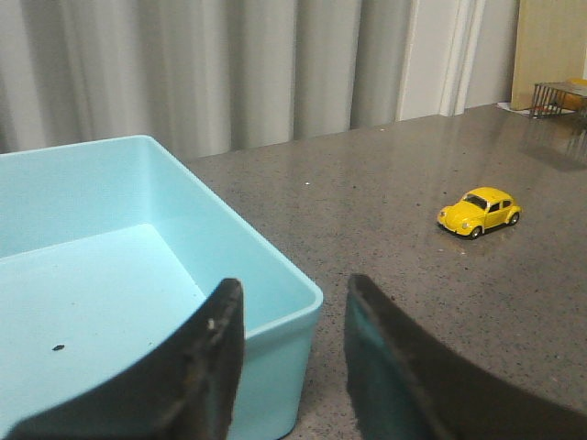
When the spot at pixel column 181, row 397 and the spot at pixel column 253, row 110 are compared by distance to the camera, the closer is the spot at pixel column 181, row 397.
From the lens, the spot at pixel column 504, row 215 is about 53 cm away.
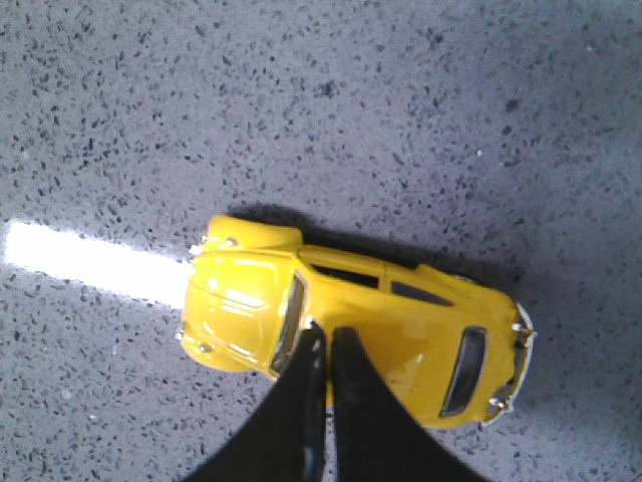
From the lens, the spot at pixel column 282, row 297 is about 14 cm away.
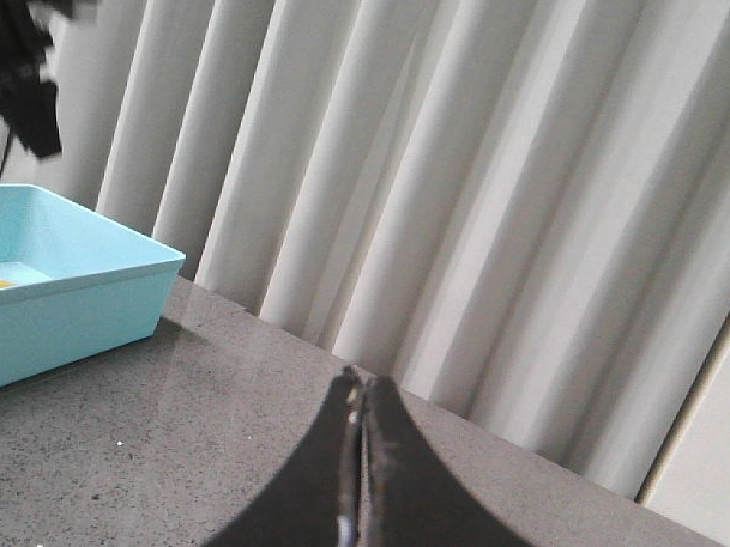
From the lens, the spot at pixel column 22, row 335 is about 49 cm away.
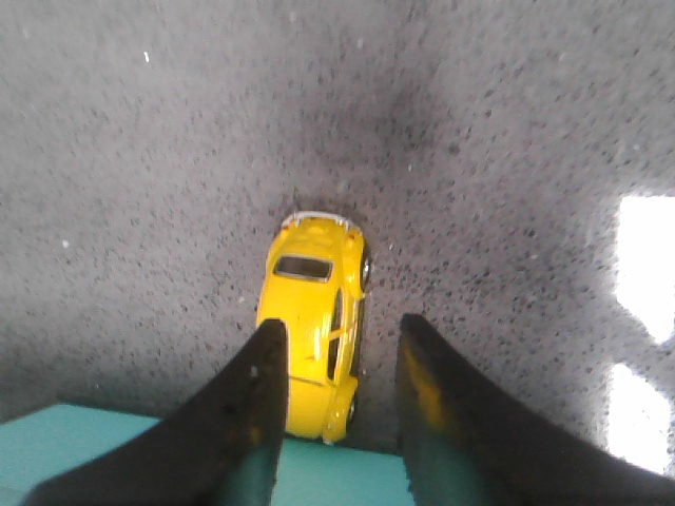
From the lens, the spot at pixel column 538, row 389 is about 22 cm away.
